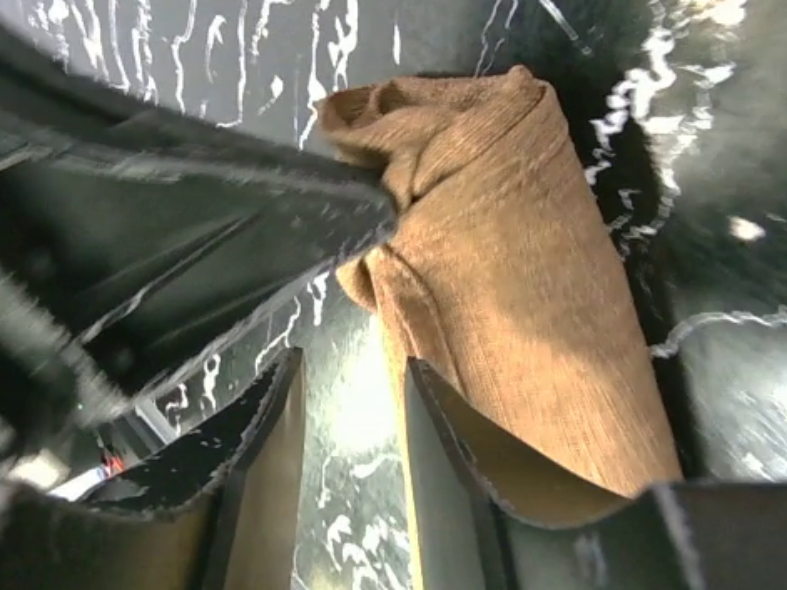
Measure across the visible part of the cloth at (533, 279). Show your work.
Real size ~ 6.6 cm
Endpoints: (382, 325), (616, 254)
Apparent size = sqrt((616 - 382)**2 + (325 - 254)**2) = 245 px
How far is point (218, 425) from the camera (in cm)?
9.9
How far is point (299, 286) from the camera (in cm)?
16.3
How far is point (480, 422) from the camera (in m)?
0.099
